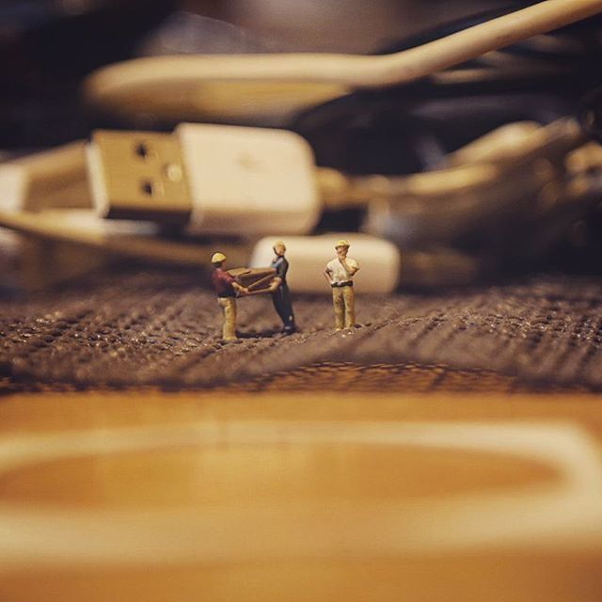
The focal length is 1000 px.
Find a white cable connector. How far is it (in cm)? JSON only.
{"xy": [208, 180], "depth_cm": 12.8}
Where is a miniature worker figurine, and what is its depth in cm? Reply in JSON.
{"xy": [282, 290], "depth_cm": 11.1}
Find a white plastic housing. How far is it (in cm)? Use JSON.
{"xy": [323, 251], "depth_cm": 12.0}
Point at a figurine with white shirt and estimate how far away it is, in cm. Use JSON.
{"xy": [342, 285], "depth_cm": 11.0}
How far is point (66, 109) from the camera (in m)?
0.163
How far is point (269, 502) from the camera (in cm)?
9.0
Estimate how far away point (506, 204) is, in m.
0.145
